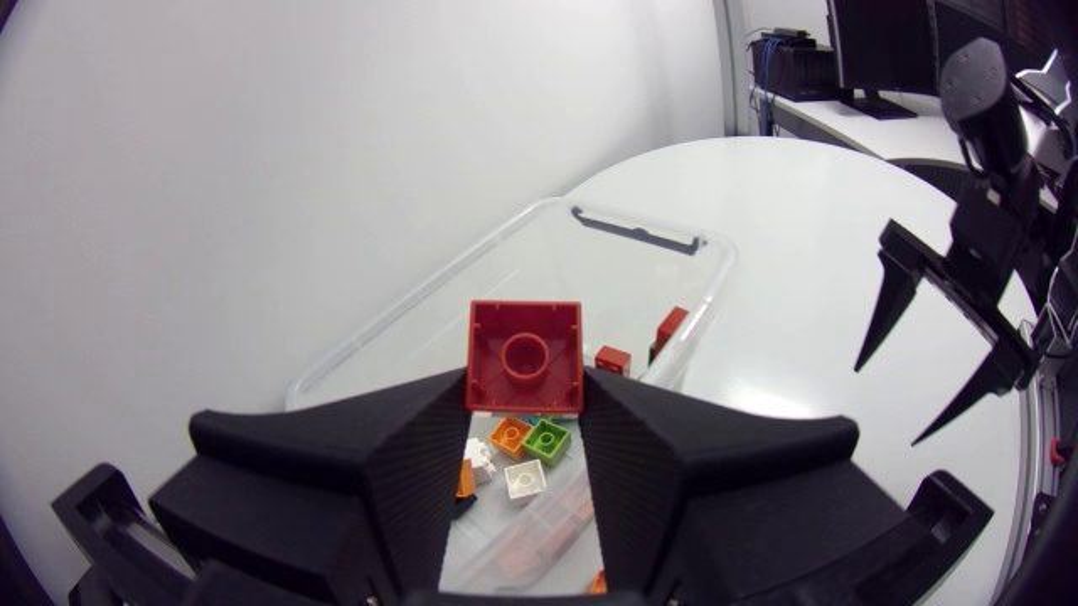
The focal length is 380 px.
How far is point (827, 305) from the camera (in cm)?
36.0
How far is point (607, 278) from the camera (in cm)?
34.2
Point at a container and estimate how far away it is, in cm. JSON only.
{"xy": [649, 238], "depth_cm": 28.9}
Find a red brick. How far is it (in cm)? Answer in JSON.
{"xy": [524, 356], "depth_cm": 10.3}
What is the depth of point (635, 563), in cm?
5.0
